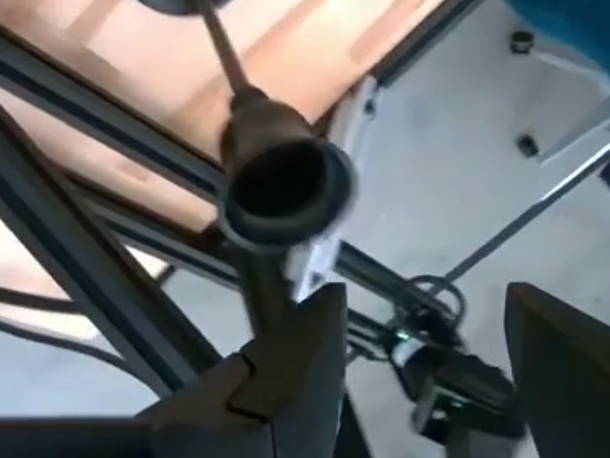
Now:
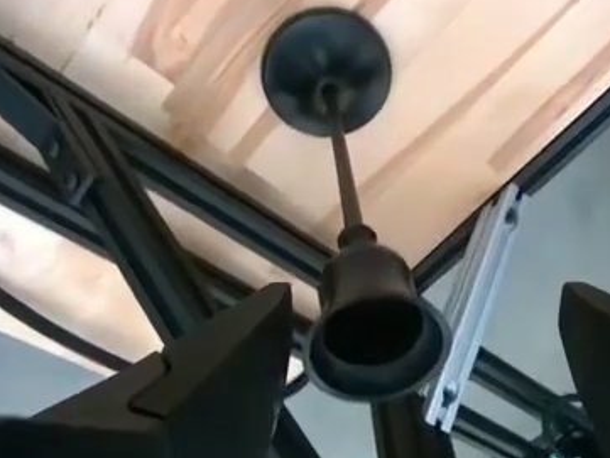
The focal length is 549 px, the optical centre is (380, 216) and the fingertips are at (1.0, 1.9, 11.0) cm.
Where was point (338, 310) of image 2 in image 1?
[246, 164]
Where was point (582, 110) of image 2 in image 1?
[434, 7]
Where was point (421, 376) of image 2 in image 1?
[328, 222]
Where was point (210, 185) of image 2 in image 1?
[46, 67]
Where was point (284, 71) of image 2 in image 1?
out of view
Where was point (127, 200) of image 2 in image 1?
out of view
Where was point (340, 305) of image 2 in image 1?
[246, 159]
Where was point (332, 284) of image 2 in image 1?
[232, 144]
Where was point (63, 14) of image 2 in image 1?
out of view
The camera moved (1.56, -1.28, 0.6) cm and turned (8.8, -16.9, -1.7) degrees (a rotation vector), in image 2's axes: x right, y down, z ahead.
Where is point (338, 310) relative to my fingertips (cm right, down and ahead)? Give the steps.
Match in image 1: (246, 164)
Lens distortion: small
With the camera's turn undone = (246, 164) rotated by (-8.8, 16.9, 1.7) degrees = (411, 248)
Shift in x = 411 − 338 = 73 px
Pixels from centre = 411 − 380 = 31 px
Depth = (focal length × move right − pixels from centre × move ahead) ÷ shift = (549 × 1.56 − 31 × 0.6) ÷ 73 = (856.44 − 18.6) ÷ 73 = 837.84 ÷ 73 = 11.5 cm
Right of the camera = (x − centre x) × depth ÷ focal length = (338 − 380) × 11.5 ÷ 549 = -0.9 cm
Down from the camera = (y − centre y) × depth ÷ focal length = (310 − 216) × 11.5 ÷ 549 = 2.0 cm
Offset = (right, down, depth) − fingertips = (-0.9, 2.0, 11.5) − (1.0, 1.9, 11.0) = (-1.9, 0.1, 0.5) cm
Would closing now pinch that exact spot? yes
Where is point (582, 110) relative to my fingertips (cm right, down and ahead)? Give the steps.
Match in image 1: (434, 7)
Lens distortion: small
With the camera's turn undone = (434, 7) rotated by (-8.8, 16.9, 1.7) degrees = (606, 92)
Shift in x = 606 − 582 = 24 px
Pixels from centre = 606 − 380 = 226 px
Depth = (focal length × move right − pixels from centre × move ahead) ÷ shift = (549 × 1.56 − 226 × 0.6) ÷ 24 = (856.44 − 135.6) ÷ 24 = 720.84 ÷ 24 = 30.0 cm
Right of the camera = (x − centre x) × depth ÷ focal length = (582 − 380) × 30.0 ÷ 549 = 11.0 cm
Down from the camera = (y − centre y) × depth ÷ focal length = (110 − 216) × 30.0 ÷ 549 = -5.8 cm
Offset = (right, down, depth) − fingertips = (11.0, -5.8, 30.0) − (1.0, 1.9, 11.0) = (10.0, -7.7, 19.0) cm
Would closing now pinch that exact spot? no
